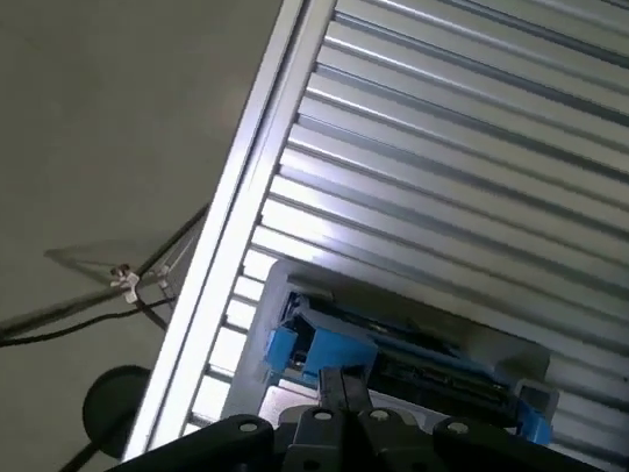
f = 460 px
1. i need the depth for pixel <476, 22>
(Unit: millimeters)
Maybe 349mm.
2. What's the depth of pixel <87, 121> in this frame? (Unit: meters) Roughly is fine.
Close to 1.15m.
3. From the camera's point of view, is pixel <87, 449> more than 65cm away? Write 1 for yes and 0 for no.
1
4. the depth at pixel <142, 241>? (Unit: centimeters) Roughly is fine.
Depth: 114cm.
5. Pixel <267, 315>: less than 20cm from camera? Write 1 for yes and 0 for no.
0
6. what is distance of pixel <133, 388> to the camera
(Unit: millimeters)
The depth is 1075mm.
